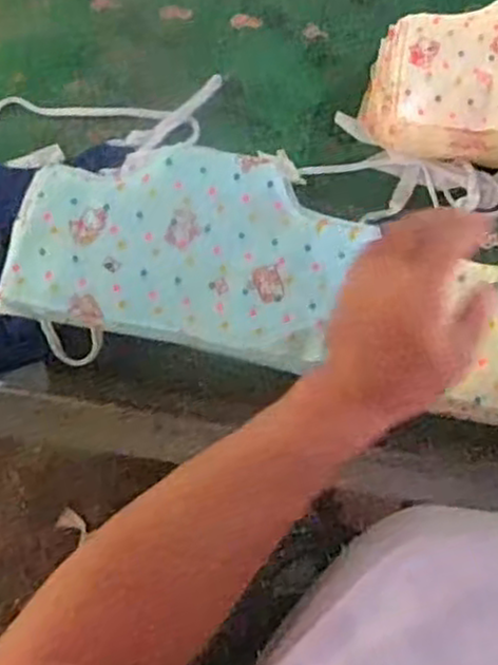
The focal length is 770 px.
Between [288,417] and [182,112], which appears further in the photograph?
[182,112]

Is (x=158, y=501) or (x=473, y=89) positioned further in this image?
(x=473, y=89)

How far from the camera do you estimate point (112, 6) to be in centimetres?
81.6

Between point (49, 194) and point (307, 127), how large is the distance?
25.6 centimetres

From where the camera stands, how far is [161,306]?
667mm

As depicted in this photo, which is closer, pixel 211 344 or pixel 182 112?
pixel 211 344

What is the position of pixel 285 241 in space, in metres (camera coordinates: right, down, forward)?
(0.031, -0.079, 0.660)

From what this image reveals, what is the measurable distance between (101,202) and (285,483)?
0.303m

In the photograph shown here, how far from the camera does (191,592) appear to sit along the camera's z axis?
478 mm

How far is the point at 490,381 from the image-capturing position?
2.039 ft

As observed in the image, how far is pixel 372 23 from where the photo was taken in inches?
30.31

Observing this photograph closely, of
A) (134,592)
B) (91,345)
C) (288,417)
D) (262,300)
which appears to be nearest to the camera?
(134,592)

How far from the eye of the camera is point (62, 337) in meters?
0.727

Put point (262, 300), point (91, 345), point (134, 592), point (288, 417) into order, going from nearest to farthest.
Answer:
point (134, 592), point (288, 417), point (262, 300), point (91, 345)

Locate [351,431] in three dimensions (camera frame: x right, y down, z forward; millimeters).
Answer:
(68, 63, 517)

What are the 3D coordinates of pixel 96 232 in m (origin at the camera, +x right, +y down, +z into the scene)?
(-0.128, -0.086, 0.672)

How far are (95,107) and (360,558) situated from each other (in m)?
0.517

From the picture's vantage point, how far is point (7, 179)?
2.555ft

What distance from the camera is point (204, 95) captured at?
2.532 ft

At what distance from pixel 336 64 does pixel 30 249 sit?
349mm

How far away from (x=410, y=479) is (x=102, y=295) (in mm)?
311

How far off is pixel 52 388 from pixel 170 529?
0.302 meters

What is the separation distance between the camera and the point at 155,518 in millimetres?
493
